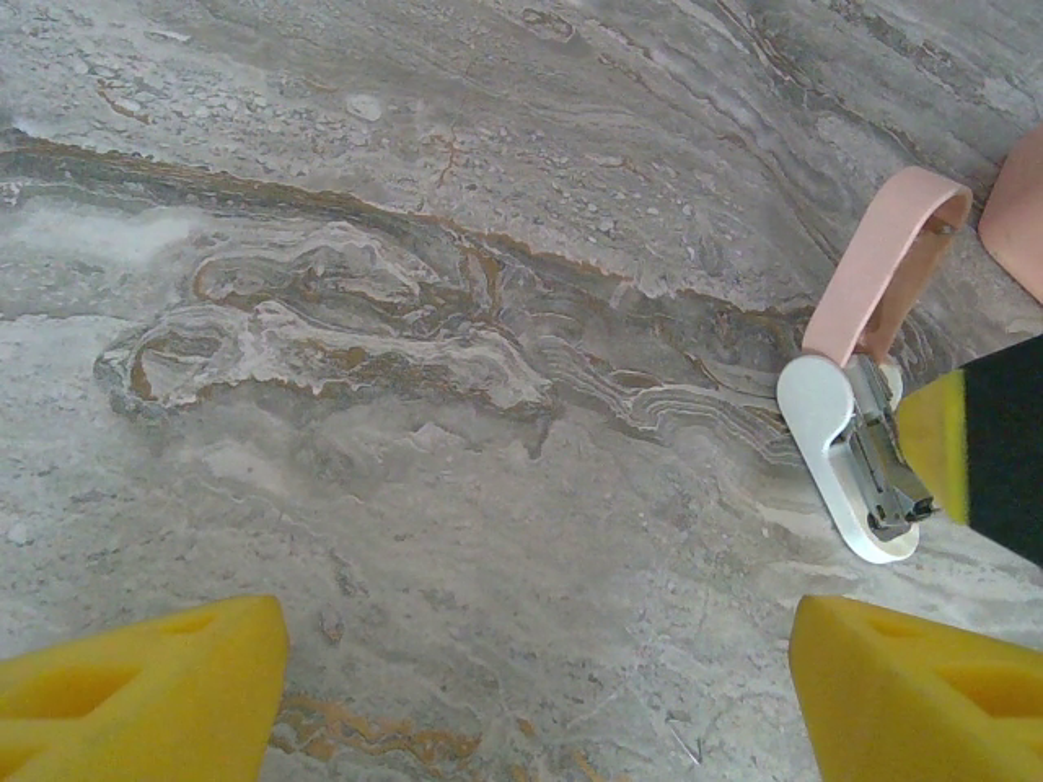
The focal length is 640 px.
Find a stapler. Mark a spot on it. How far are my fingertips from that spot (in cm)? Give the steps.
Where the fingertips would meet: pixel (538, 632), depth ≈ 9.3 cm
Stapler: pixel (838, 391), depth ≈ 18.4 cm
Ahead = object depth − fingertip depth = 18.4 − 9.3 = 9.1 cm
Right of the fingertips ≈ 8.8 cm
Down from the fingertips ≈ -3.5 cm
Straight-line distance = √(ahead² + right² + down²) = √(9.1² + 8.8² + (-3.5)²) = 13.1 cm
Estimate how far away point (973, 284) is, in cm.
28.6
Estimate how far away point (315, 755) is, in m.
0.121
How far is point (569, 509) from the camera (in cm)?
16.3
